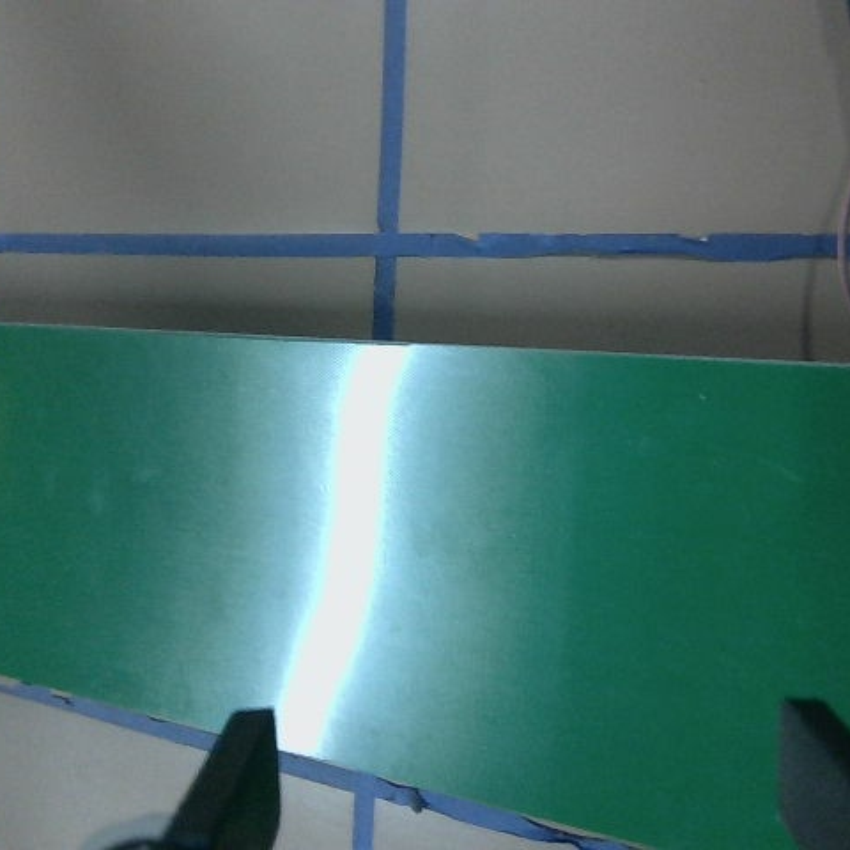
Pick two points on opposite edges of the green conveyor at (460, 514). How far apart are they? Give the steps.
True size ≈ 14.7 cm
Edges: (447, 791), (469, 349)
Size in the image = √((469 - 447)² + (791 - 349)²) = 443 px
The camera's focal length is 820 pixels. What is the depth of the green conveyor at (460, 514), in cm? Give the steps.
Distance from the camera = focal length · true size / size in the image = 820 · 14.7 / 443 = 27.2 cm
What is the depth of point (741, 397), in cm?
23.2
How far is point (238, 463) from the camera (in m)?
0.301
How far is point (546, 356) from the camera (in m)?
0.253
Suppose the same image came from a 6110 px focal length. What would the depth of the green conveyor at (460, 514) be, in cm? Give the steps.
Distance from the camera = focal length · true size / size in the image = 6110 · 14.7 / 443 = 202.7 cm
